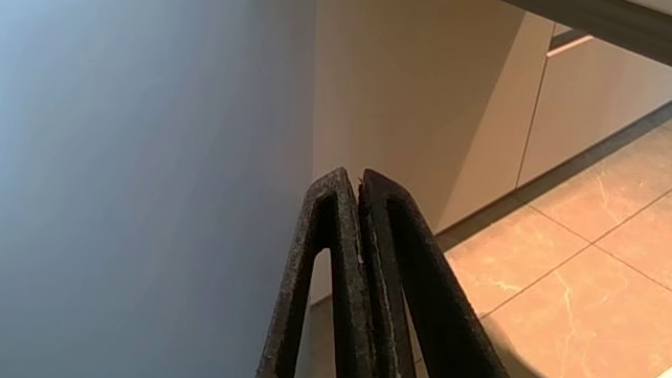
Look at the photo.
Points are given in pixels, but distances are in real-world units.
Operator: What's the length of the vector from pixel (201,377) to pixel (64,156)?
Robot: They're about 44.6 cm apart.
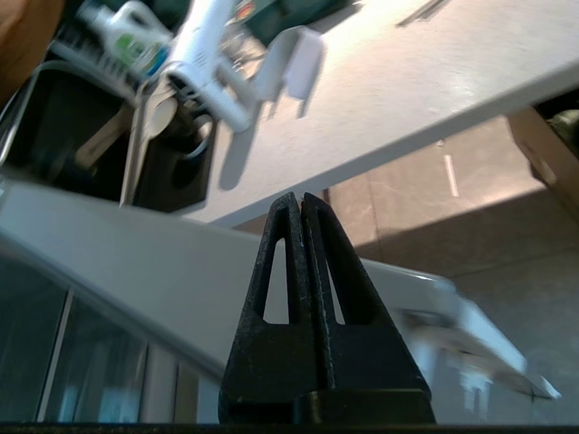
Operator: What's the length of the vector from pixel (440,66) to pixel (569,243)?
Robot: They're about 86.1 cm apart.
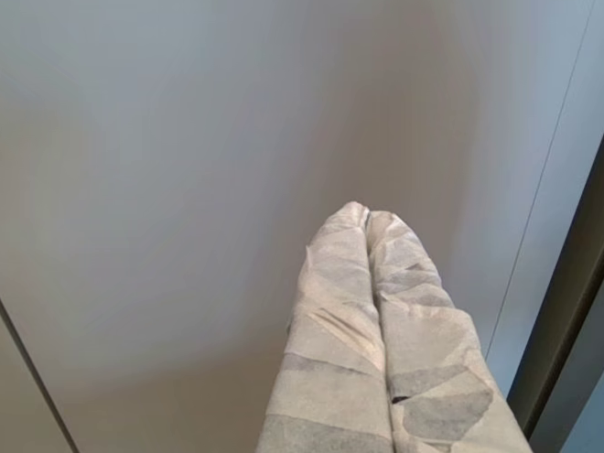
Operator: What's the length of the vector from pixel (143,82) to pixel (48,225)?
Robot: They're about 10.9 cm apart.
